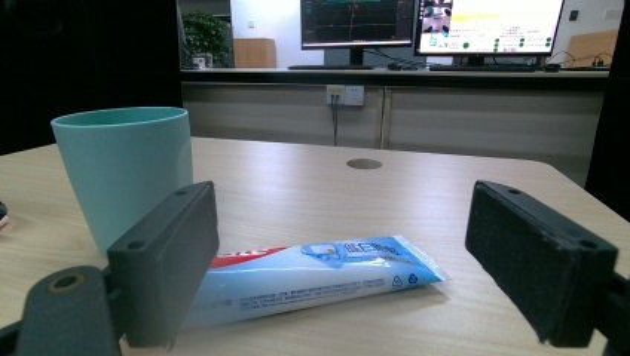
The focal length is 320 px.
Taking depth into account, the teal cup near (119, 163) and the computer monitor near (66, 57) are 141.3 centimetres apart.
